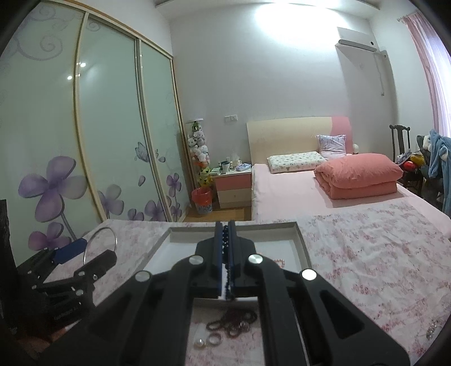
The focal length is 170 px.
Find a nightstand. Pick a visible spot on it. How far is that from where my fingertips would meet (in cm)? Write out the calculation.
Where the fingertips would meet: at (226, 231), depth ≈ 12.9 cm
Nightstand: at (234, 186), depth ≈ 211.1 cm
Ahead = object depth - fingertip depth = 211.1 - 12.9 = 198.2 cm
Right of the fingertips ≈ 11.4 cm
Down from the fingertips ≈ -0.6 cm
Total distance = √(ahead² + right² + down²) = √(198.2² + 11.4² + (-0.6)²) = 198.5 cm
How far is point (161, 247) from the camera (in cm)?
39.0
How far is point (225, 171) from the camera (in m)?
2.151
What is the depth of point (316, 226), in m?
0.389
